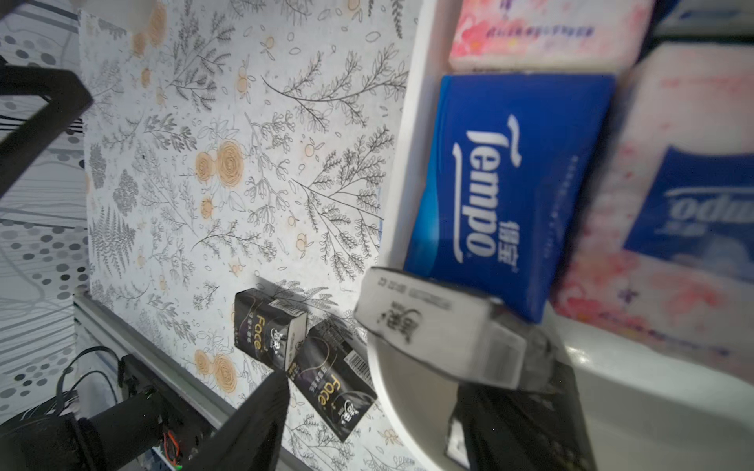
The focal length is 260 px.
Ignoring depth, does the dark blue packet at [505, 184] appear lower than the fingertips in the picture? No.
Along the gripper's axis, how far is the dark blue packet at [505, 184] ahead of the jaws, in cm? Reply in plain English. Along where the gripper points, the separation between its tips and the dark blue packet at [505, 184] is 2.1 centimetres.
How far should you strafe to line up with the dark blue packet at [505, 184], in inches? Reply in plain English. With respect to the gripper tips, the lateral displacement of the dark blue packet at [505, 184] is 1.6 inches right.
